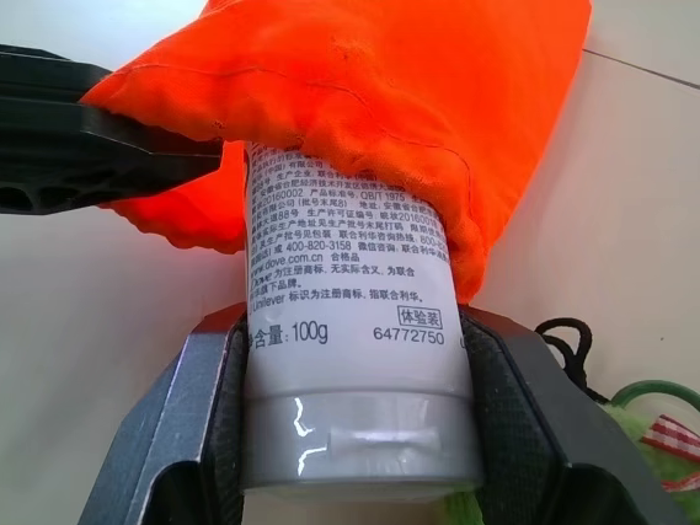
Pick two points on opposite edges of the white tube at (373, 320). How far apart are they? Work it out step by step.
Actual size: about 3.5 cm
Opposite edges: (248, 319), (460, 321)
Apparent size = sqrt((460 - 248)^2 + (321 - 319)^2) = 212 px
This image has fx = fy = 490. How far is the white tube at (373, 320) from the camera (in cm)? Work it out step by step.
Depth = focal length * actual size / apparent size = 490 * 3.5 / 212 = 8.1 cm
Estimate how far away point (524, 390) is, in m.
0.065
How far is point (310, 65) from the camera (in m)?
0.085
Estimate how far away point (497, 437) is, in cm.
6.9
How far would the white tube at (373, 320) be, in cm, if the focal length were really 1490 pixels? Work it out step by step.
Depth = focal length * actual size / apparent size = 1490 * 3.5 / 212 = 24.6 cm
